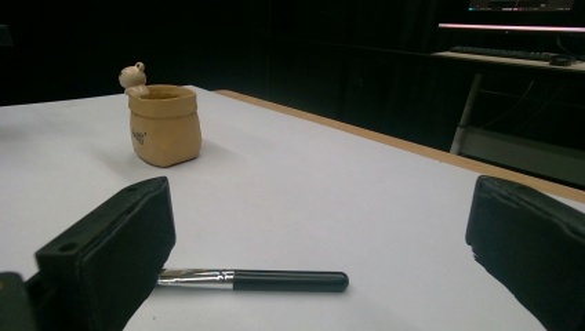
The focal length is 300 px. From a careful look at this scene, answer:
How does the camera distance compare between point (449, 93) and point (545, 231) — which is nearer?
point (545, 231)

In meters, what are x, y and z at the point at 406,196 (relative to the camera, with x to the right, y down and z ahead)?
(0.123, 0.032, 0.320)

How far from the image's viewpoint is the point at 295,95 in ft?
5.477

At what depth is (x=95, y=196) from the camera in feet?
0.913

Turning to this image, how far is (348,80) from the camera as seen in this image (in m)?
1.621

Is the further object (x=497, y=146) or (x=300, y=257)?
(x=497, y=146)

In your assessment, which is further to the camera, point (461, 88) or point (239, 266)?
point (461, 88)

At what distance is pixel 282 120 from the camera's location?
20.87 inches

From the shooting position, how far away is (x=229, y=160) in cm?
36.8

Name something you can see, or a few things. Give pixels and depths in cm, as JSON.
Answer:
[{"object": "pot", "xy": [164, 124], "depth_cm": 31.8}, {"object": "brush", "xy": [255, 280], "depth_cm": 19.0}]

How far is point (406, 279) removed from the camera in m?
0.214

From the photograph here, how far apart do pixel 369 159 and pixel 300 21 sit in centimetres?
132.5

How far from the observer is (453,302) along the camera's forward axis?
198 mm

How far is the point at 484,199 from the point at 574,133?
1785 millimetres

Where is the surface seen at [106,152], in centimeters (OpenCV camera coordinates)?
(-22.7, -1.7, 36.7)

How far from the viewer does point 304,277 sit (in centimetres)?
19.3

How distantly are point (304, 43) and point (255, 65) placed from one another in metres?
0.277

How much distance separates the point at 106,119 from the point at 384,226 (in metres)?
0.457
